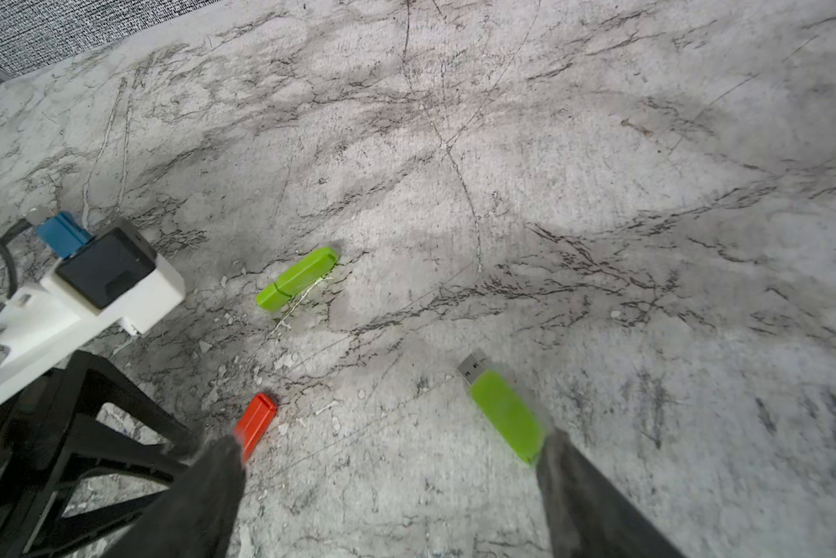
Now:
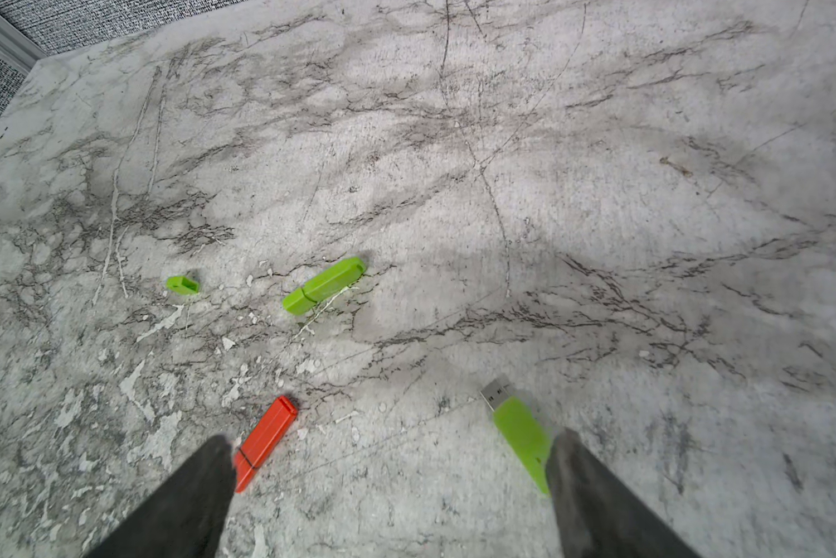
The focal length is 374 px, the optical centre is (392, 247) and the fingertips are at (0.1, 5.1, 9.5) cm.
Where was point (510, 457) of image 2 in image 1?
[489, 430]
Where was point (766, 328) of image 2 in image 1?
[732, 276]
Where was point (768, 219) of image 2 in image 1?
[729, 169]
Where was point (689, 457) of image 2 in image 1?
[664, 411]
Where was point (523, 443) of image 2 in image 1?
[502, 414]
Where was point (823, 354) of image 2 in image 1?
[788, 296]
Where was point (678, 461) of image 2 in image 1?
[654, 416]
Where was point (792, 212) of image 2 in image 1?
[751, 160]
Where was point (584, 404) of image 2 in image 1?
[560, 370]
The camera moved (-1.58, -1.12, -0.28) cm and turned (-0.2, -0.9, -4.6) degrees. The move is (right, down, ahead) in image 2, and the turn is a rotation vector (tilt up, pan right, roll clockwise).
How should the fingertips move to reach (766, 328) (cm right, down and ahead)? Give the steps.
Same point in image 1: (732, 276)
Lens distortion: small
Corrected for the turn = (732, 276) rotated by (0.2, 0.9, 4.6) degrees = (739, 303)
Disparity in x = 739 - 766 = -27 px
Pixels from centre = 739 - 392 = 347 px
Depth = (focal length * move right - pixels from centre * move ahead) / disparity = (374 * (-1.58) - 347 * (-0.28)) / (-27) = (-590.92 - (-97.16)) / (-27) = -493.76 / (-27) = 18.3 cm
Right of the camera ≈ 18.3 cm
Down from the camera ≈ 3.7 cm
Offset = (right, down, depth) - fingertips = (18.3, 3.7, 18.3) - (0.1, 5.1, 9.5) = (18.2, -1.4, 8.8) cm
If I closed now, would that point be between the fingertips? no
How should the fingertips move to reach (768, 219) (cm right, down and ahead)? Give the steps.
Same point in image 1: (729, 169)
Lens distortion: small, but non-square pixels can throw off triangulation
Depth by eye ≈ 21.1 cm
Right of the camera = (x - centre x) * depth / focal length = (768 - 392) * 21.1 / 374 = 21.2 cm
Down from the camera = (y - centre y) * depth / focal length = (219 - 247) * 21.1 / 374 = -1.6 cm
Offset = (right, down, depth) - fingertips = (21.2, -1.6, 21.1) - (0.1, 5.1, 9.5) = (21.1, -6.7, 11.6) cm
If I closed now, would that point be between the fingertips? no
